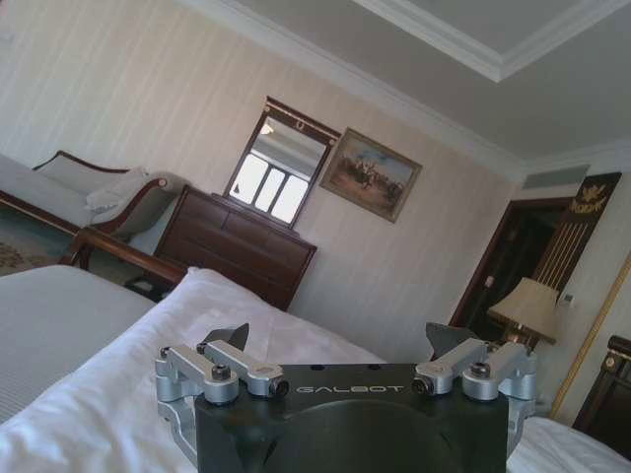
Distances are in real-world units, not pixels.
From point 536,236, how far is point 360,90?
206.5 centimetres

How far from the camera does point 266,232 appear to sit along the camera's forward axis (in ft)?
10.292

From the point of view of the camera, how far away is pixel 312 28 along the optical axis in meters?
3.161

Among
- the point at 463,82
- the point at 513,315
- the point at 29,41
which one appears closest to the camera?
the point at 513,315

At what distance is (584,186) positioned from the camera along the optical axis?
113.26 inches

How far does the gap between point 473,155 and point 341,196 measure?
4.451 ft

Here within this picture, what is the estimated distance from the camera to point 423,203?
12.280 ft

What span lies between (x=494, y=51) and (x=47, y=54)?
3600 millimetres

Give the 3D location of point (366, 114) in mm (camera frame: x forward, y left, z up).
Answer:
(3631, -460, 1188)

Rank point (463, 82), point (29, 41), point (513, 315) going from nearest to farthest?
1. point (513, 315)
2. point (463, 82)
3. point (29, 41)

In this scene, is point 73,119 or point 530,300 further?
point 73,119

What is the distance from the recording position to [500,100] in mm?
2927

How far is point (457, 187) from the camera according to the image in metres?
3.764

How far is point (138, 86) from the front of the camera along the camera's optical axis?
134.24 inches

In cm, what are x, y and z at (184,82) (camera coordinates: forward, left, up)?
(344.8, 117.6, 142.3)

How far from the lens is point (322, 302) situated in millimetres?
3705

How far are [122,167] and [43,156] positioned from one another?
0.665 metres

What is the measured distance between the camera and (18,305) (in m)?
1.043

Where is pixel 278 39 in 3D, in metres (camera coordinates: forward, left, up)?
(3.481, 0.346, 1.818)

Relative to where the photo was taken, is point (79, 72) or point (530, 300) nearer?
point (530, 300)

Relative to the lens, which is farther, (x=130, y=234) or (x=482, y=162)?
(x=482, y=162)

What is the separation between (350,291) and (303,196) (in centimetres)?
100.4

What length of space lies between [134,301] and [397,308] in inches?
109.10
